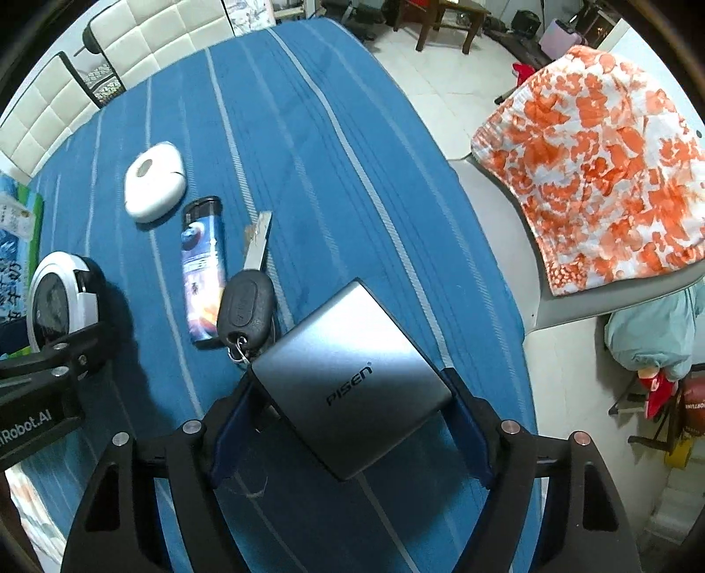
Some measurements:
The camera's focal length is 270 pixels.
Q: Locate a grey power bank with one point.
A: (347,378)
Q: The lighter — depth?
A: I'd say 133 mm.
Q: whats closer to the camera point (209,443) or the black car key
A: Pretty sure it's point (209,443).
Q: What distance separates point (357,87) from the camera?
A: Approximately 161 mm.
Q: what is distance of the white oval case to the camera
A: It's about 128 mm away.
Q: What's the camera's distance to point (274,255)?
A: Maybe 144 mm.
